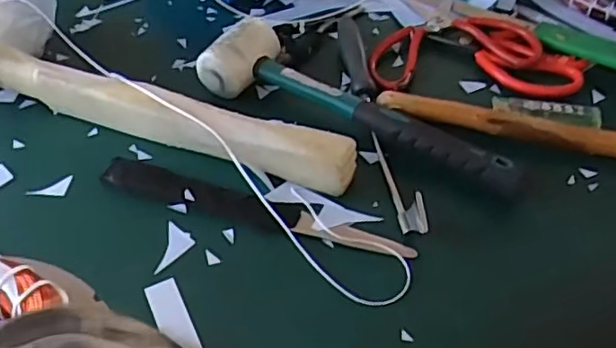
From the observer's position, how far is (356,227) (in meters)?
0.434

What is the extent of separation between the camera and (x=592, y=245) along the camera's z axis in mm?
440

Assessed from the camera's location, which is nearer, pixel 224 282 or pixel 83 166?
pixel 224 282

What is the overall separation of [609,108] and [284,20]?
0.314 meters

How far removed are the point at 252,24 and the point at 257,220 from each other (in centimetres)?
18.9

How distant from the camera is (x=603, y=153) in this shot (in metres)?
0.449

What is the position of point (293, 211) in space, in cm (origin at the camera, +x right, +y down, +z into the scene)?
(-1.1, 2.7, 43.7)

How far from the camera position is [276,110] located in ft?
1.863

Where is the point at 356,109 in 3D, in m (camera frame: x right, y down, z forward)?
(0.039, -0.051, 0.478)

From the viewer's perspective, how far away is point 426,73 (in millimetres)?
587

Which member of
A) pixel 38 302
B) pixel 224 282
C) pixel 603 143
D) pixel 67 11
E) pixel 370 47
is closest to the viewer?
pixel 38 302

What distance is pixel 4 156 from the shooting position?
492 millimetres

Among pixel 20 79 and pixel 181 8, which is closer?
pixel 20 79

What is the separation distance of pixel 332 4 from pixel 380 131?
0.694 ft

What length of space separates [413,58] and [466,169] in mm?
141

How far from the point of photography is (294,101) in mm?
560

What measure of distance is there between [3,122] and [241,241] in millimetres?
254

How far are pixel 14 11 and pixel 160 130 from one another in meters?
0.175

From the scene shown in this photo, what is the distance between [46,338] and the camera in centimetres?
16.5

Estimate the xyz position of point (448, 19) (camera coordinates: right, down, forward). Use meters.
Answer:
(0.133, -0.146, 0.569)

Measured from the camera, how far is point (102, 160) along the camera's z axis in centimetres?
48.6

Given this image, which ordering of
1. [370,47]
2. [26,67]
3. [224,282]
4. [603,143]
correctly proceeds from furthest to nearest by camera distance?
[370,47] > [26,67] > [603,143] > [224,282]

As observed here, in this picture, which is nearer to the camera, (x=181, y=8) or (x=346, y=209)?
(x=346, y=209)
